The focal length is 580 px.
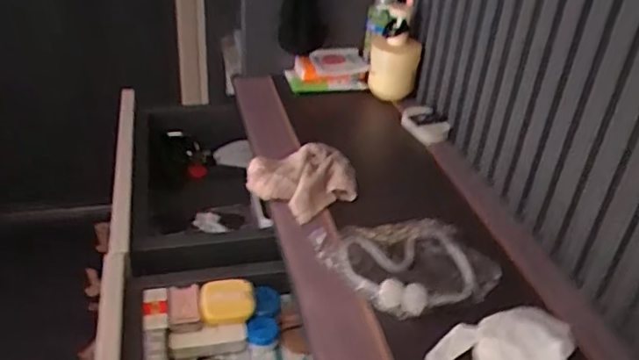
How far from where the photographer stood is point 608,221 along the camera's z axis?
0.56m

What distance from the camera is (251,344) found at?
0.58 metres

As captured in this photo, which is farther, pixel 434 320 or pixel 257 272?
pixel 257 272

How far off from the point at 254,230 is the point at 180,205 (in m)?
0.28

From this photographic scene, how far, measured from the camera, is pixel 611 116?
53.8cm

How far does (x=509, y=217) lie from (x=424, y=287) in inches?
8.81

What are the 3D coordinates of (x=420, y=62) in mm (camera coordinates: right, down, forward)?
(160, -185, 910)

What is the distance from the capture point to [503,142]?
71.5cm

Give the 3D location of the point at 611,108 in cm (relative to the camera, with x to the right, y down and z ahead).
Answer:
(27.3, -6.7, 53.8)

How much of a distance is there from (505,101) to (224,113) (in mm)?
482

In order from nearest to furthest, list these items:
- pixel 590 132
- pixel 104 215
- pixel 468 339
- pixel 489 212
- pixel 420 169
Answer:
1. pixel 468 339
2. pixel 590 132
3. pixel 489 212
4. pixel 420 169
5. pixel 104 215

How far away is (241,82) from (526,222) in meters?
0.51

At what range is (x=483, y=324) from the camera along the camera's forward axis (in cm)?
51.6

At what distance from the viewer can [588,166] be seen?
579 millimetres

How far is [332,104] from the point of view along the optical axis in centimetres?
96.3

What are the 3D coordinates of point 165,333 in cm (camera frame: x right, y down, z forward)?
(-15.1, 15.0, 56.5)

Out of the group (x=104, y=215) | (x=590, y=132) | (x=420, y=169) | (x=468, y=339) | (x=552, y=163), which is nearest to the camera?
(x=468, y=339)

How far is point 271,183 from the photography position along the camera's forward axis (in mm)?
675

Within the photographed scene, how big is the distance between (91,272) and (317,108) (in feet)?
4.14

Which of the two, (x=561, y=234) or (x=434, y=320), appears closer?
(x=434, y=320)

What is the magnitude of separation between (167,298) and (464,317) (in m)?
0.30

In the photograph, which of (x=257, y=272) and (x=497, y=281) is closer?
(x=497, y=281)

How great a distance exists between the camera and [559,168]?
61.7cm
